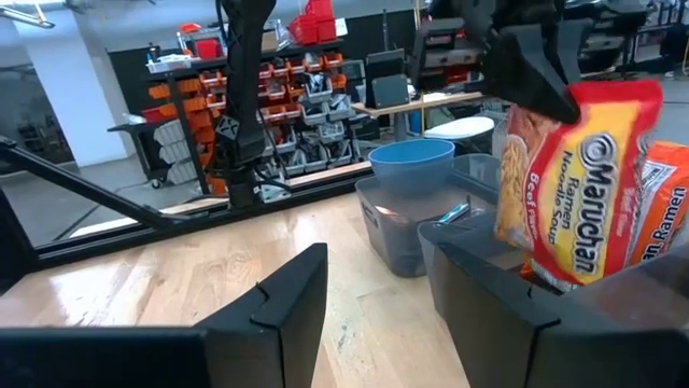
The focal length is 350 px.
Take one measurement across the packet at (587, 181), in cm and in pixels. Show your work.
Actual size ≈ 10.7 cm
Opposite edges: (500, 162), (638, 192)
Size in the image = sqrt((638 - 500)^2 + (192 - 162)^2) = 141 px
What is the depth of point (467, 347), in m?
0.083
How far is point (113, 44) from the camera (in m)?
4.341
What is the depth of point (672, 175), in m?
0.235
